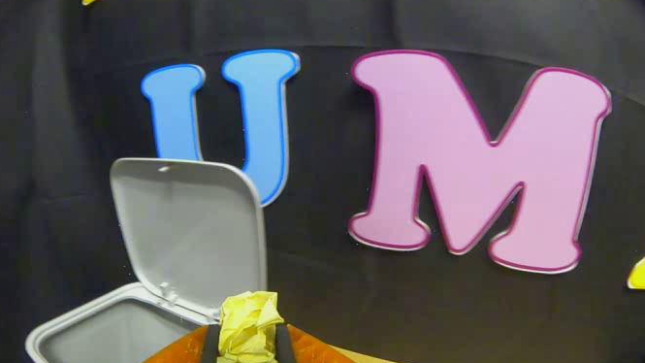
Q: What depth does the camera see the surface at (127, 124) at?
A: 57.9 centimetres
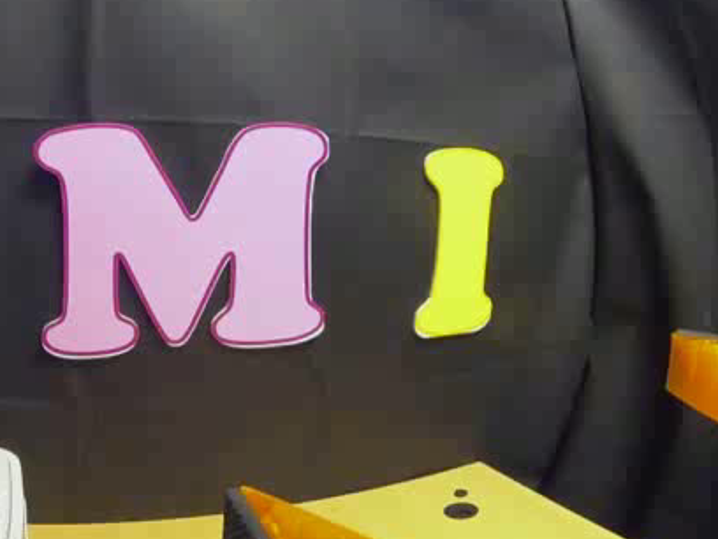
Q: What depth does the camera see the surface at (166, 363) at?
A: 65.9 centimetres
